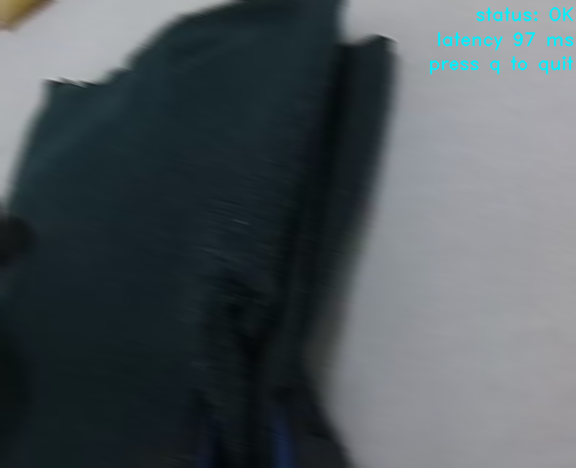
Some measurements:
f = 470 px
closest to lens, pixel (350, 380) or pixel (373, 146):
pixel (350, 380)
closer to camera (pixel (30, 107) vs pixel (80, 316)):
pixel (80, 316)
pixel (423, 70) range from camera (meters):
0.180
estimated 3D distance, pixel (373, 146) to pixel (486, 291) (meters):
0.068
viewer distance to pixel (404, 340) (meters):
0.138
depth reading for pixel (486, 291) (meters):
0.131
